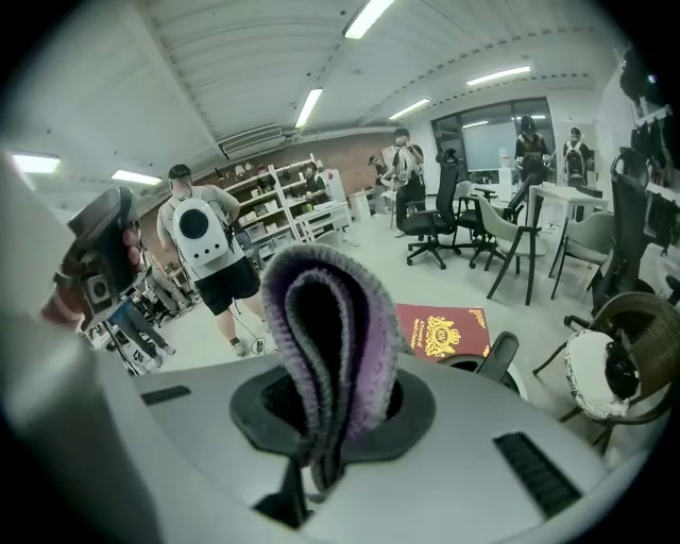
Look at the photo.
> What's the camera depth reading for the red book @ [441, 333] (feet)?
1.0 feet
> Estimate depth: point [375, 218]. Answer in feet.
13.3 feet
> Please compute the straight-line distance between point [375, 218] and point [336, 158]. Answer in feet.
6.6 feet
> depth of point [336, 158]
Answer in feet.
13.0 feet
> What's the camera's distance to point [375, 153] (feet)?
14.2 feet
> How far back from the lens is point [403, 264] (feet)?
6.2 feet
